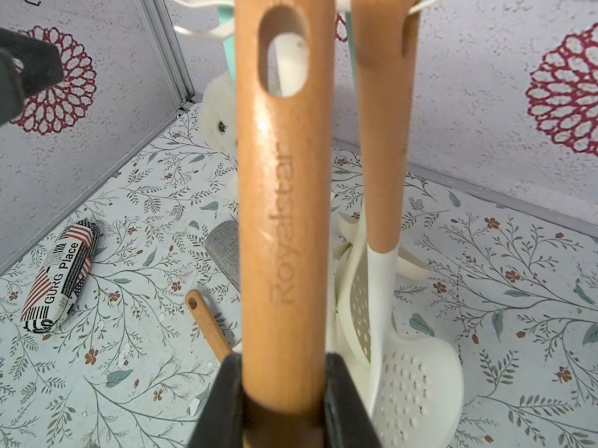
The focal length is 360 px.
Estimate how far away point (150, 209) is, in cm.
61.9
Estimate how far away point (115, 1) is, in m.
0.68
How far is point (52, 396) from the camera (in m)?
0.44
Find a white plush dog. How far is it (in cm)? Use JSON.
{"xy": [217, 117], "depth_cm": 44.9}
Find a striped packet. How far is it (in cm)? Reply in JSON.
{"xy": [54, 293], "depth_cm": 49.0}
